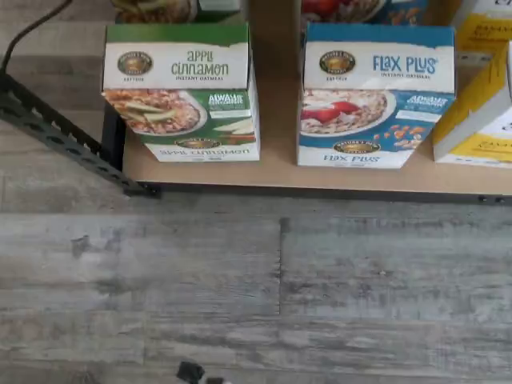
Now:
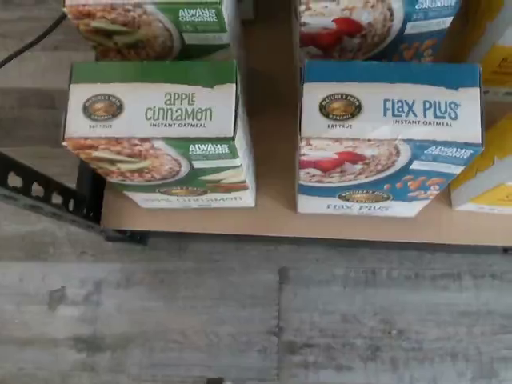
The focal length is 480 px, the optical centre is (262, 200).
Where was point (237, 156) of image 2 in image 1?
[248, 107]
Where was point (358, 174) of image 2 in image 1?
[352, 124]
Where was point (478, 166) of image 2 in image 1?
[456, 121]
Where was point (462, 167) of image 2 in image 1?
[439, 116]
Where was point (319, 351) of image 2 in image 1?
[316, 290]
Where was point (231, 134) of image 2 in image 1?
[245, 86]
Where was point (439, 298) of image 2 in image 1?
[423, 243]
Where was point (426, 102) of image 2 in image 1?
[409, 58]
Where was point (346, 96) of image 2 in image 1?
[342, 53]
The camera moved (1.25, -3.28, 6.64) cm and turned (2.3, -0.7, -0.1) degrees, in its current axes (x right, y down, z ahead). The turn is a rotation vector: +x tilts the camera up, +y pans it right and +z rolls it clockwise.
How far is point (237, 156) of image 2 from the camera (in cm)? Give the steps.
In image 1: (248, 107)
Lens distortion: small
Without the rotation = (248, 107) rotated by (-2.3, 0.7, 0.1) degrees = (254, 127)
Parallax in y = 127 - 156 = -29 px
Pixels from centre = 127 - 200 = -73 px
Depth = (focal length · move down - pixels from centre · move ahead) / parallax = (480 · (-3.28) - (-73) · 6.64) / (-29) = (-1574.4 - (-484.72)) / (-29) = -1089.68 / (-29) = 37.6 cm
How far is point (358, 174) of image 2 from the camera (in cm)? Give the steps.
In image 1: (352, 124)
Lens distortion: small
Without the rotation = (352, 124) rotated by (-2.3, 0.7, 0.1) degrees = (358, 144)
Parallax in y = 144 - 174 = -30 px
Pixels from centre = 144 - 200 = -56 px
Depth = (focal length · move down - pixels from centre · move ahead) / parallax = (480 · (-3.28) - (-56) · 6.64) / (-30) = (-1574.4 - (-371.84)) / (-30) = -1202.56 / (-30) = 40.1 cm
